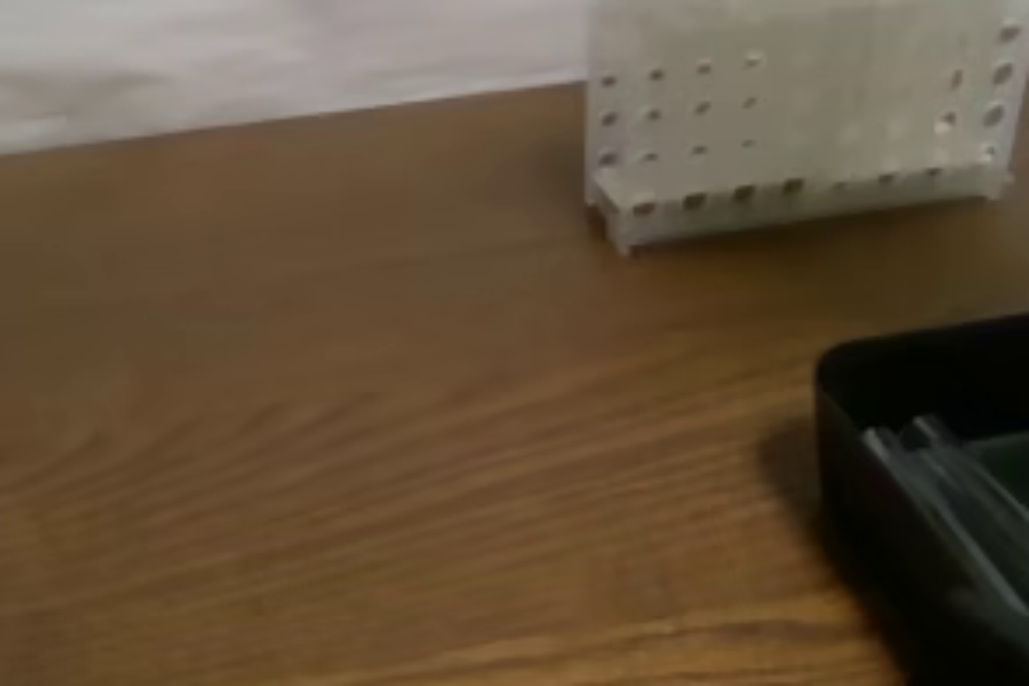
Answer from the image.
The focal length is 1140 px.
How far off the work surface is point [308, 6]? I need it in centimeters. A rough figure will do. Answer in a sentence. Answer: Its height is 6 cm.
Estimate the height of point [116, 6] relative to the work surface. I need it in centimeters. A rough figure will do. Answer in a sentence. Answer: Its height is 7 cm.
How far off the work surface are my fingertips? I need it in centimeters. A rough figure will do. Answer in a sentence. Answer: I'd estimate 17 cm.
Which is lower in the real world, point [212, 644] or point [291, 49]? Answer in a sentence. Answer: Point [212, 644] is lower.
